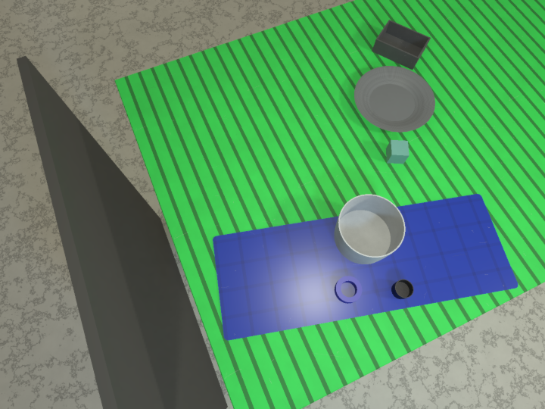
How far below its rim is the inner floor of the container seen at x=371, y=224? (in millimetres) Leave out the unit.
72
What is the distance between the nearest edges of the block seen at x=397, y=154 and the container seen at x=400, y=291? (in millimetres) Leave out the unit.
273
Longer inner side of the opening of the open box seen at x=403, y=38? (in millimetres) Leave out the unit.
110
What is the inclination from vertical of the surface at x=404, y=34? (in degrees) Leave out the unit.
0
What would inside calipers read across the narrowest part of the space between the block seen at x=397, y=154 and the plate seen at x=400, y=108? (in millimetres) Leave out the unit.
33
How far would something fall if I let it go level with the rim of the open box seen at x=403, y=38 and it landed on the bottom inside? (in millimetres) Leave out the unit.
37
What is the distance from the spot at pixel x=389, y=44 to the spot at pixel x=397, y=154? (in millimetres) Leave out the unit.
316
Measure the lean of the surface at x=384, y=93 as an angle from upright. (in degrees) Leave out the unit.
90
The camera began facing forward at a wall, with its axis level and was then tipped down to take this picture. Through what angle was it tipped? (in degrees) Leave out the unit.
68
